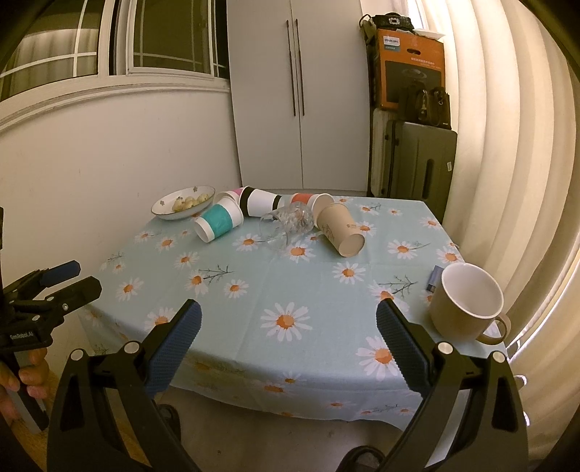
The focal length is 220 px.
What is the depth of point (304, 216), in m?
0.421
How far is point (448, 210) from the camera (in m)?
1.016
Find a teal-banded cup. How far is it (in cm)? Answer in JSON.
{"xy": [224, 215], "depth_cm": 44.8}
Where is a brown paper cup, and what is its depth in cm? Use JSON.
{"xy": [335, 222], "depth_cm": 38.3}
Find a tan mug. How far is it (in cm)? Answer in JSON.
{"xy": [468, 298], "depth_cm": 23.1}
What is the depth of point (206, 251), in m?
0.431
